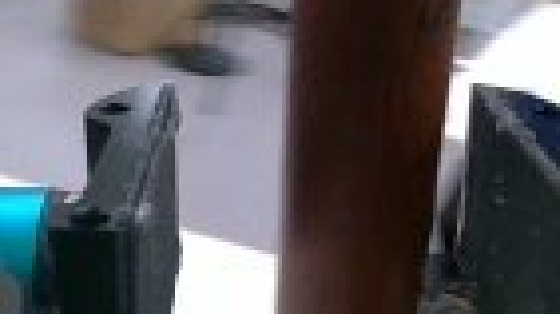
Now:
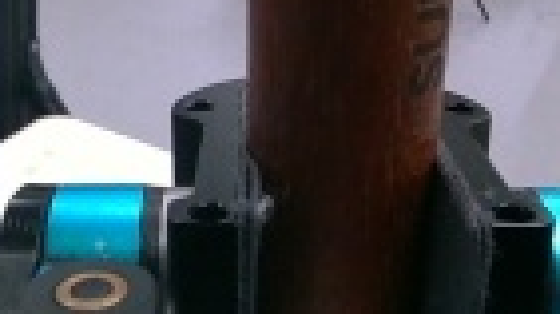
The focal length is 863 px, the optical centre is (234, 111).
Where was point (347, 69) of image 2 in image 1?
moved
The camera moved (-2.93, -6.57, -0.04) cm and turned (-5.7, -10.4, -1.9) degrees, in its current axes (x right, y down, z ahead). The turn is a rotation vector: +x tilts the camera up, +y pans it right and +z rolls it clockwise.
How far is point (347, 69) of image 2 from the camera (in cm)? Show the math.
Match in image 1: it moved, so can't triangulate
Depth ≈ 8.3 cm
